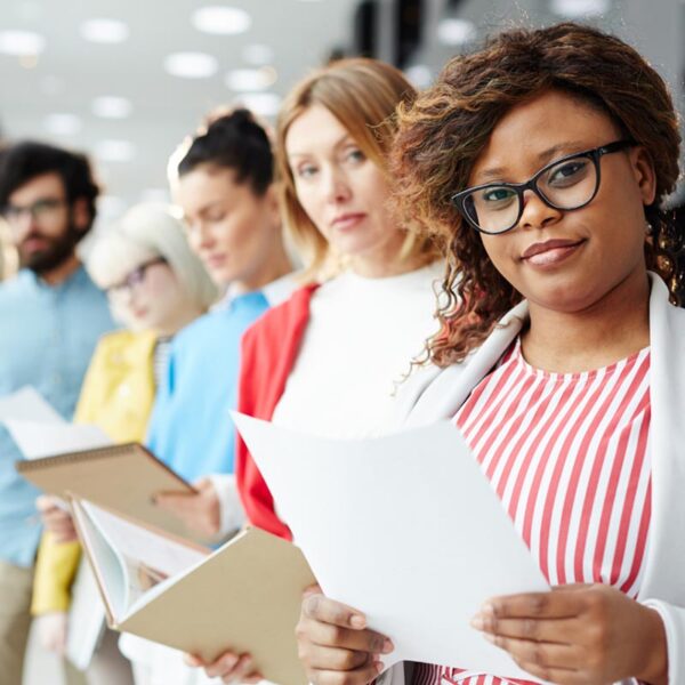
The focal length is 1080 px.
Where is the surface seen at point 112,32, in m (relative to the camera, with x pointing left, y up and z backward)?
(1.75, 2.35, -8.16)

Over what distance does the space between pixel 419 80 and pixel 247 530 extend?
4.36 meters

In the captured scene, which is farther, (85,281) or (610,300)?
(85,281)

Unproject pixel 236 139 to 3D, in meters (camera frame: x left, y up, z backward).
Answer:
(0.23, 0.43, -2.30)

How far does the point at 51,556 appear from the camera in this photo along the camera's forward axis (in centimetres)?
276

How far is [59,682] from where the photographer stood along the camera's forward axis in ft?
9.66

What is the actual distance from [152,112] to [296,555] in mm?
9926

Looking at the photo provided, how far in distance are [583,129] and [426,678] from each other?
0.62 meters

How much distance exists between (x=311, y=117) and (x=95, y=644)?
4.70ft

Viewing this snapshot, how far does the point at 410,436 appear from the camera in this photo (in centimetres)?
87

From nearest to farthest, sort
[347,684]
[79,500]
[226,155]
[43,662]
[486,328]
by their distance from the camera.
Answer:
1. [347,684]
2. [486,328]
3. [79,500]
4. [226,155]
5. [43,662]

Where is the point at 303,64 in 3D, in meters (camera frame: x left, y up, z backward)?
(0.33, 2.33, -9.03)

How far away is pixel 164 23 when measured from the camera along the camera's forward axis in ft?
26.2

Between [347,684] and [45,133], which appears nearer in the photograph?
[347,684]

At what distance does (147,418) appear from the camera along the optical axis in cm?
261

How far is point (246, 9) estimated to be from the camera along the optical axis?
25.1ft

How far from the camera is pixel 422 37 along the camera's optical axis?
17.7 ft

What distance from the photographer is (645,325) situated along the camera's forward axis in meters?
1.14

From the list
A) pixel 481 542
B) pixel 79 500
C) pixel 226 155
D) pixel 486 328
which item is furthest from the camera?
pixel 226 155

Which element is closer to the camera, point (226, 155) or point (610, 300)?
point (610, 300)

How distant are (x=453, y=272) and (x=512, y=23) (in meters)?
0.31

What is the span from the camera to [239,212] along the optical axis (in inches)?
89.9

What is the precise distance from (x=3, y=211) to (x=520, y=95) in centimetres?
251
